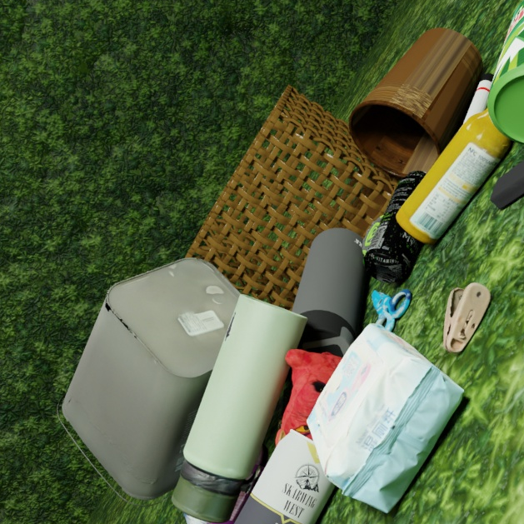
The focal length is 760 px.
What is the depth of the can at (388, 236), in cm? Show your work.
Edges: (424, 171), (378, 280)
Physical size across the line of sight ≈ 13.5 cm
Apparent size = √((424 − 378)² + (280 − 171)²) = 118 px
Depth = focal length × physical size ÷ apparent size = 760 × 13.5 ÷ 118 = 86.9 cm
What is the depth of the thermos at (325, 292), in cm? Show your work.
Edges: (344, 228), (321, 352)
Physical size across the line of sight ≈ 15.5 cm
Apparent size = √((344 − 321)² + (352 − 228)²) = 126 px
Depth = focal length × physical size ÷ apparent size = 760 × 15.5 ÷ 126 = 93.5 cm
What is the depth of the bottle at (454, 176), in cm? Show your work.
Edges: (493, 123), (410, 235)
Physical size across the line of sight ≈ 14.4 cm
Apparent size = √((493 − 410)² + (235 − 123)²) = 139 px
Depth = focal length × physical size ÷ apparent size = 760 × 14.4 ÷ 139 = 78.7 cm
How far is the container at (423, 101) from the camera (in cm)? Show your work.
Edges: (474, 45), (370, 161)
Physical size across the line of sight ≈ 20.7 cm
Apparent size = √((474 − 370)² + (161 − 45)²) = 156 px
Depth = focal length × physical size ÷ apparent size = 760 × 20.7 ÷ 156 = 100.8 cm
